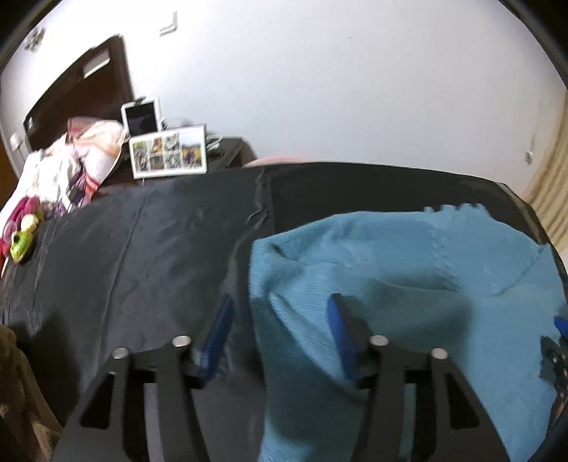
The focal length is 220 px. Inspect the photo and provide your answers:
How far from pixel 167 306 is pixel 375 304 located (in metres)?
0.16

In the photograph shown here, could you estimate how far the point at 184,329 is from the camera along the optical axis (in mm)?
145

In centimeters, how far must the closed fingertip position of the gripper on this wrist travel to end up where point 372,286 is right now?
6.9

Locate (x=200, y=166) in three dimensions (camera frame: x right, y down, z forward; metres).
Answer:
(-0.228, -0.217, 0.573)

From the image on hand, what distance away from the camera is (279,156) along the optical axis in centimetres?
81.3

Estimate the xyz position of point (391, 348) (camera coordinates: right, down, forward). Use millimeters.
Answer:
(43, 41, 69)

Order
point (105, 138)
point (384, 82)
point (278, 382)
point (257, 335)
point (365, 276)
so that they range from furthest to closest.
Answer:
point (105, 138) > point (384, 82) > point (365, 276) > point (257, 335) > point (278, 382)

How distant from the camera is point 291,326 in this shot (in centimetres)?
13.0

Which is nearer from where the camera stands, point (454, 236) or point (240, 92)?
point (454, 236)

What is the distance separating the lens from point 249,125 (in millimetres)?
729

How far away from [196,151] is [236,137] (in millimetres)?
272

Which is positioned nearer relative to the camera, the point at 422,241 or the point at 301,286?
the point at 301,286

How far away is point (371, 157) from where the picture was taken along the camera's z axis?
73.4 cm

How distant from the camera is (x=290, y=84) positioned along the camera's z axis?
586 mm

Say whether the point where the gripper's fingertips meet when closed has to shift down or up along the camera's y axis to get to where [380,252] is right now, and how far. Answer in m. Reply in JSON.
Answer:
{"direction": "up", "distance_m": 0.026}

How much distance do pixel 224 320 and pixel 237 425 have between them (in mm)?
80

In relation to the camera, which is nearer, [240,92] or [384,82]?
[384,82]

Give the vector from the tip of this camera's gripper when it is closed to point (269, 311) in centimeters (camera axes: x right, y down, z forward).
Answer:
(-0.6, 1.1, 0.8)

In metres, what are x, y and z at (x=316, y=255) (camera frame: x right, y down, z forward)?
(0.029, 0.011, 0.169)

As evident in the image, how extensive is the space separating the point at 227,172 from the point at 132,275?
171 millimetres

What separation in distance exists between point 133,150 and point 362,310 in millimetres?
758

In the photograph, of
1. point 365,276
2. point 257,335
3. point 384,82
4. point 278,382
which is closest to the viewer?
point 278,382

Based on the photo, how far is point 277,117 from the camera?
692mm

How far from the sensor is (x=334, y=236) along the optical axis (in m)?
0.18

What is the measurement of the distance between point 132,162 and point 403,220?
2.489ft

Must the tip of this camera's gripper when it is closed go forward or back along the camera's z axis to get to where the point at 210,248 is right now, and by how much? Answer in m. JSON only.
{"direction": "forward", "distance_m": 0.063}

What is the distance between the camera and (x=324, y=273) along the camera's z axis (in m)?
0.15
